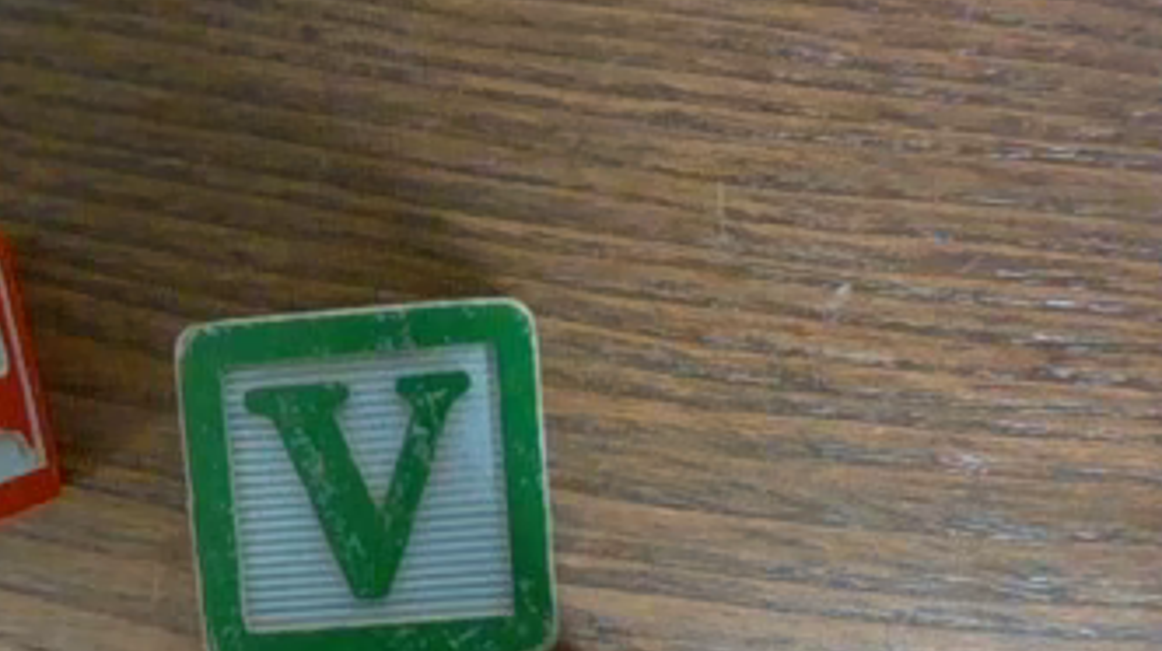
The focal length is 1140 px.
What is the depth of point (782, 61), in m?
0.12
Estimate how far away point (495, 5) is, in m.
0.12
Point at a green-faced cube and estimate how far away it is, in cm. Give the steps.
Position in the image: (365, 439)
Opposite edges: (195, 503), (544, 474)
Apparent size = sqrt((544 - 195)**2 + (503 - 474)**2) = 350 px
Actual size ~ 2.9 cm
Depth = focal length * actual size / apparent size = 1140 * 2.9 / 350 = 9.4 cm
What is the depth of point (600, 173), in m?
0.12
